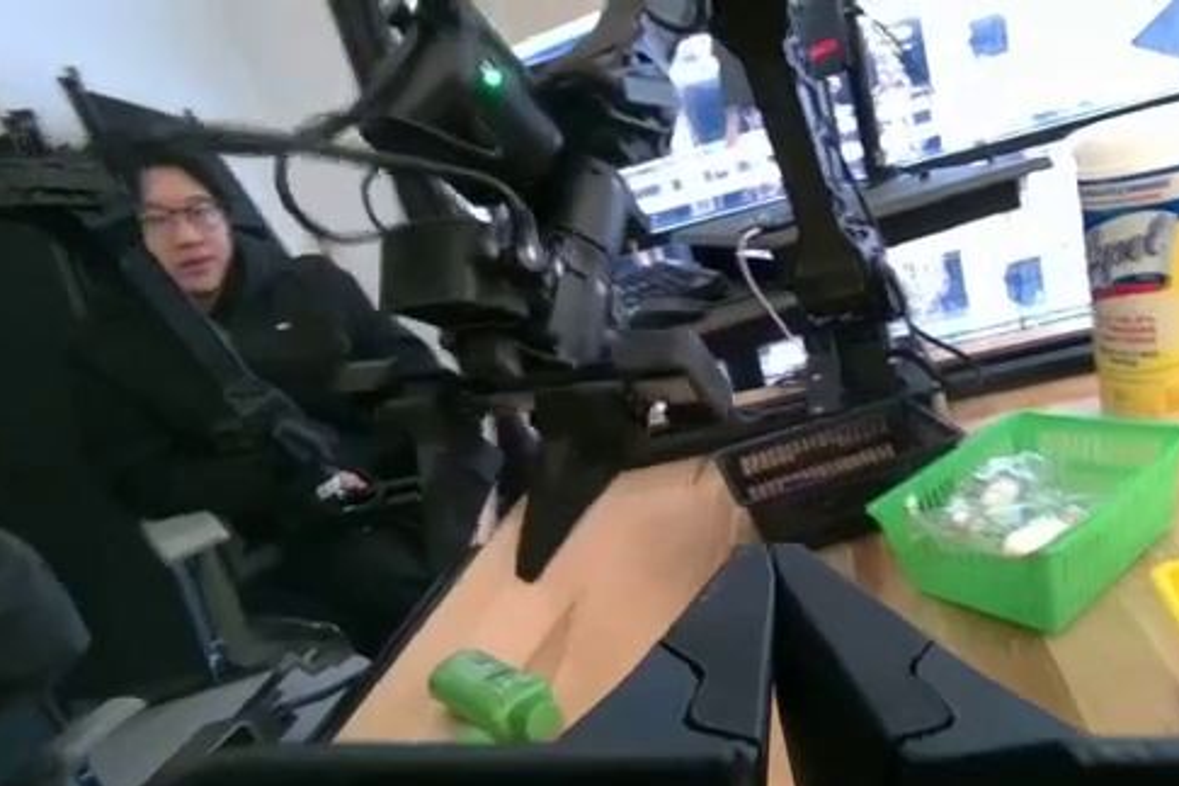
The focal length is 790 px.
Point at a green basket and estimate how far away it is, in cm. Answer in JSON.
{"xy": [1117, 457], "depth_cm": 46.4}
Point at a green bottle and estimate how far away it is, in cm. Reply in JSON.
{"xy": [491, 695], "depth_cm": 42.9}
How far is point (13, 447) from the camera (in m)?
2.150
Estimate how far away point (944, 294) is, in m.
3.356
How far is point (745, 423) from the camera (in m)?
0.782
